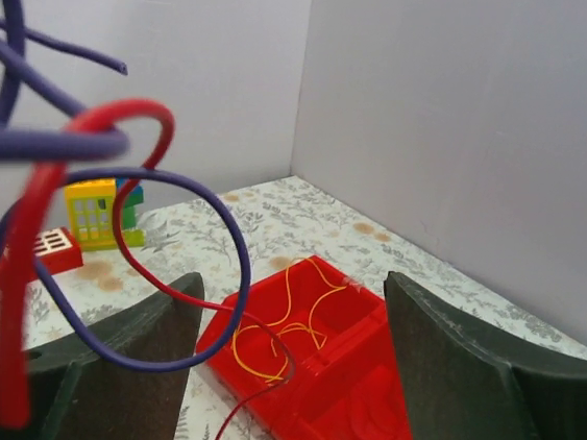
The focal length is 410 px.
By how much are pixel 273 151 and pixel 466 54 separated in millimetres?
432

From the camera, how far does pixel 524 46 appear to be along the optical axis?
0.522 metres

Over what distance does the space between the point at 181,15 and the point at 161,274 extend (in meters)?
0.405

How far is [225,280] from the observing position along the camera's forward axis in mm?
574

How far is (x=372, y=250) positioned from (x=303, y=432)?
1.287ft

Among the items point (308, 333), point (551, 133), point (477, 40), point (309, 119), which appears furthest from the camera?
point (309, 119)

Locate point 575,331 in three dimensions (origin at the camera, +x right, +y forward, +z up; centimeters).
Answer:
(39.5, 56.2, -15.6)

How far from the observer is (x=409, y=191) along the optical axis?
2.335ft

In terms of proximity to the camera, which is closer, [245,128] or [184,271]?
[184,271]

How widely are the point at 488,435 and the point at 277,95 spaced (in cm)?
81.3

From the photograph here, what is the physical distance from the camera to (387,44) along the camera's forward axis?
2.199 feet

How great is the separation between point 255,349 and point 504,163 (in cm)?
42.6

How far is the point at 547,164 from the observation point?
1.757ft

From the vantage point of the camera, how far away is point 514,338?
0.087 meters

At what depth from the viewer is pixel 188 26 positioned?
2.163 feet

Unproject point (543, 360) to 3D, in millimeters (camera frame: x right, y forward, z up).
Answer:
(44, 70, -24)

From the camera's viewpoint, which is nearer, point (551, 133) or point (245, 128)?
point (551, 133)

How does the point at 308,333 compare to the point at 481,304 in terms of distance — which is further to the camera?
the point at 481,304

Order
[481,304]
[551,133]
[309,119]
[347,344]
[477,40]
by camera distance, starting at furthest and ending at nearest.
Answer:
[309,119]
[481,304]
[477,40]
[551,133]
[347,344]

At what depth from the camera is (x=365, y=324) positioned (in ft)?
1.369

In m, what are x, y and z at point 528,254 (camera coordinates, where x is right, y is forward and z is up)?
(0.339, 0.585, -0.051)

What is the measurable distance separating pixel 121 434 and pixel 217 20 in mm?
714

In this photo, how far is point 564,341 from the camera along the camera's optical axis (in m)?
0.553
